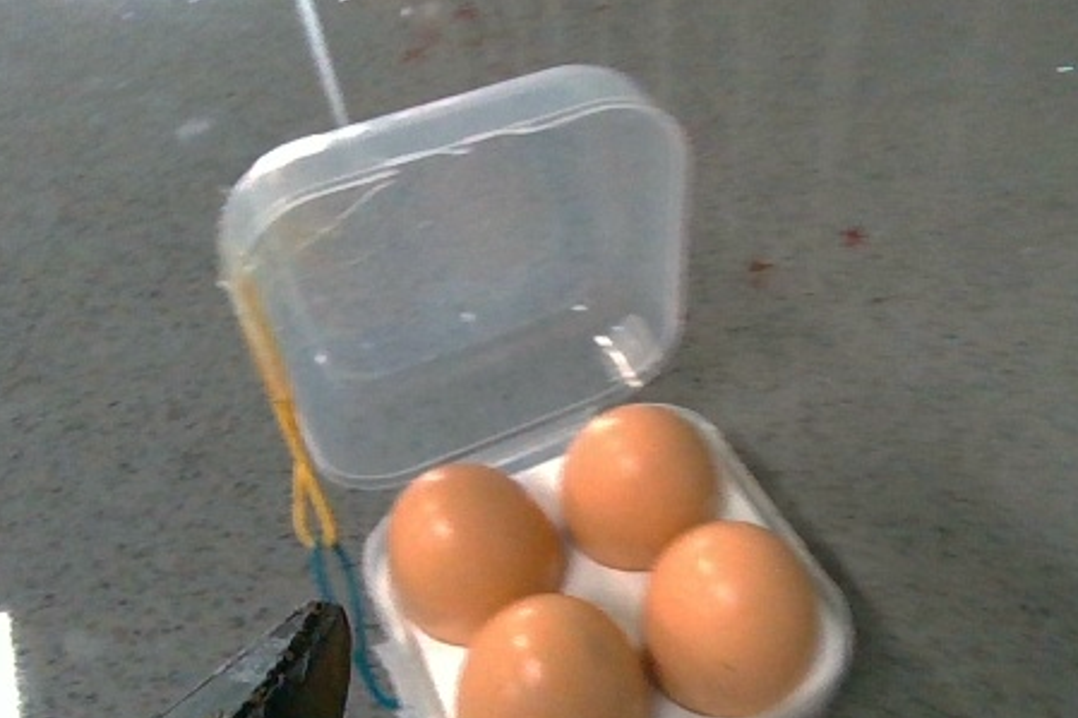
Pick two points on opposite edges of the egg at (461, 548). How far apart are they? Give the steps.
Real size ≈ 3.9 cm
Opposite edges: (394, 590), (535, 502)
Size in the image = √((535 - 394)² + (590 - 502)²) = 166 px
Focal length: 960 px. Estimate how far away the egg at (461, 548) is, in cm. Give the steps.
Distance = focal length · real size / size in the image = 960 · 3.9 / 166 = 22.6 cm
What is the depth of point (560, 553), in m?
0.243
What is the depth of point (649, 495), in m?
0.235
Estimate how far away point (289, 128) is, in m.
0.468
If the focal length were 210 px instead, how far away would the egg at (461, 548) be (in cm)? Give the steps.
Distance = focal length · real size / size in the image = 210 · 3.9 / 166 = 4.9 cm
